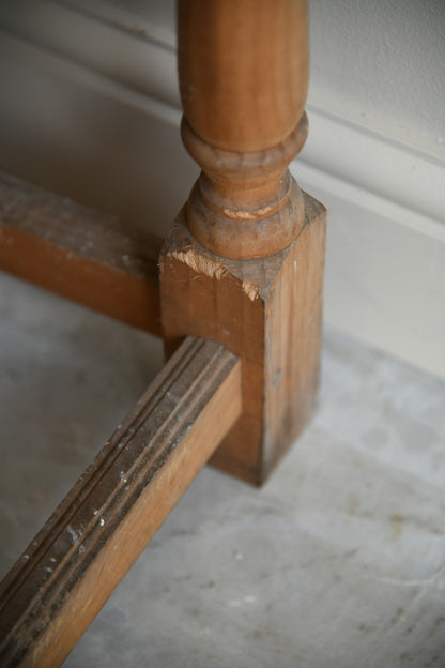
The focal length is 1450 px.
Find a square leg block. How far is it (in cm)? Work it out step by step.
Pixel: (252, 333)
Endpoints: (182, 211), (265, 479)
Apparent size = sqrt((265 - 182)**2 + (479 - 211)**2) = 281 px
Actual size ~ 13.0 cm
Distance from the camera = focal length * actual size / apparent size = 1450 * 13.0 / 281 = 67.1 cm
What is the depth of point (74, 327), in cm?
82.4
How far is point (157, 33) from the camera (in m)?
0.725
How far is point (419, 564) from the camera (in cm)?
73.4
